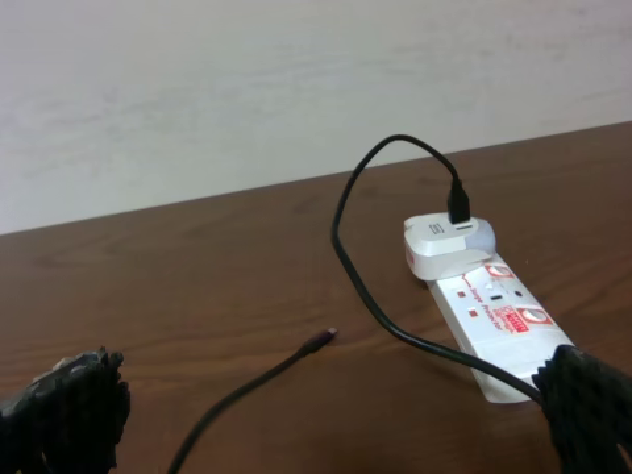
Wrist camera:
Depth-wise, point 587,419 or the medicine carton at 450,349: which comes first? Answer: I don't see the medicine carton anywhere in the frame.
distance from point 399,393 to the pale wall at 299,79? Answer: 40.9 cm
So is point 398,424 further from the camera than 60 cm, would you say? (yes/no) Answer: no
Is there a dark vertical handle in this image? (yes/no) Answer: no
Determine the distance from point 507,285 to the white plug at 444,242. Answer: 5.5 cm
the depth at point 408,298? Answer: 36.5 cm
